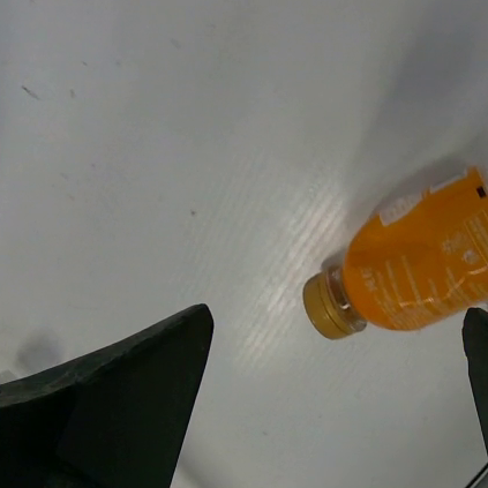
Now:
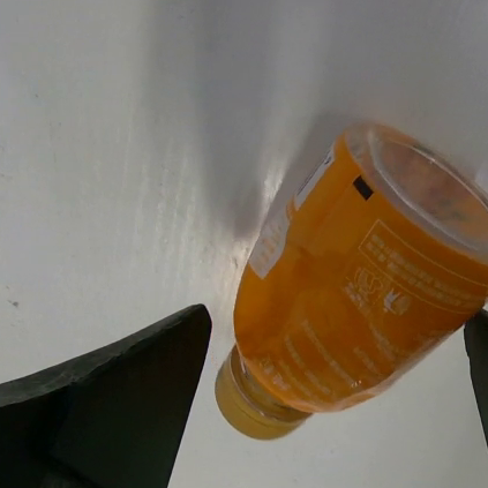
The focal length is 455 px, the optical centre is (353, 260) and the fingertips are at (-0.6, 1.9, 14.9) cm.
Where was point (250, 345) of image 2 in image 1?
[360, 259]
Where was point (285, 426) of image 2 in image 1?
[346, 328]
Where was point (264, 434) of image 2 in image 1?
[329, 332]
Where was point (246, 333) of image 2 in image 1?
[360, 252]
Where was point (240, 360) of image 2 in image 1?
[337, 272]
